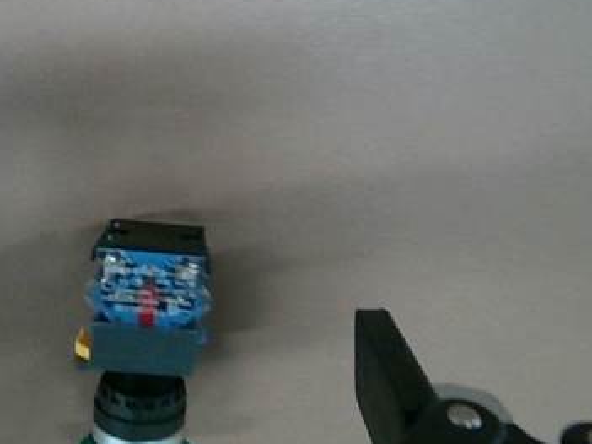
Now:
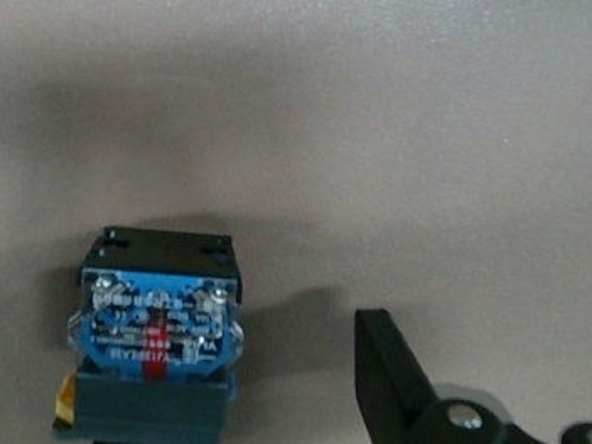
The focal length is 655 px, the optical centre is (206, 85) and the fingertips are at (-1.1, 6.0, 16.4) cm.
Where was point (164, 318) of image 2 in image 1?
[153, 283]
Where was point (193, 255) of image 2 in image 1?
[175, 240]
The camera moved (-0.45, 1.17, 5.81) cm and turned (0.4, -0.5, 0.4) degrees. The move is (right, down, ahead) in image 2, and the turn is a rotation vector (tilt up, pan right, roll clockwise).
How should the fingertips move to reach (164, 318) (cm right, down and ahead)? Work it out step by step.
In image 1: (153, 283)
Lens distortion: small
Without the rotation = (153, 283) rotated by (-0.4, 0.5, -0.4) degrees = (160, 288)
Shift in y = 288 − 318 = -30 px
Pixels from centre = 288 − 85 = 203 px
Depth = (focal length × move down − pixels from centre × move ahead) / shift = (655 × 1.17 − 203 × 5.81) / (-30) = (766.35 − 1179.43) / (-30) = -413.08 / (-30) = 13.8 cm
Right of the camera = (x − centre x) × depth / focal length = (164 − 206) × 13.8 / 655 = -0.9 cm
Down from the camera = (y − centre y) × depth / focal length = (318 − 85) × 13.8 / 655 = 4.9 cm
Offset = (right, down, depth) − fingertips = (-0.9, 4.9, 13.8) − (-1.1, 6.0, 16.4) = (0.2, -1.1, -2.6) cm
Between the fingers? maybe
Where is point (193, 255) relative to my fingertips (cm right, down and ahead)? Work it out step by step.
In image 1: (175, 240)
Lens distortion: small
Without the rotation = (175, 240) rotated by (-0.4, 0.5, -0.4) degrees = (182, 245)
Shift in x = 182 − 193 = -11 px
Pixels from centre = 182 − 206 = -24 px
Depth = (focal length × move right − pixels from centre × move ahead) / shift = (655 × (-0.45) − (-24) × 5.81) / (-11) = (-294.75 − (-139.44)) / (-11) = -155.31 / (-11) = 14.1 cm
Right of the camera = (x − centre x) × depth / focal length = (193 − 206) × 14.1 / 655 = -0.3 cm
Down from the camera = (y − centre y) × depth / focal length = (255 − 85) × 14.1 / 655 = 3.7 cm
Offset = (right, down, depth) − fingertips = (-0.3, 3.7, 14.1) − (-1.1, 6.0, 16.4) = (0.8, -2.3, -2.3) cm
Between the fingers? no
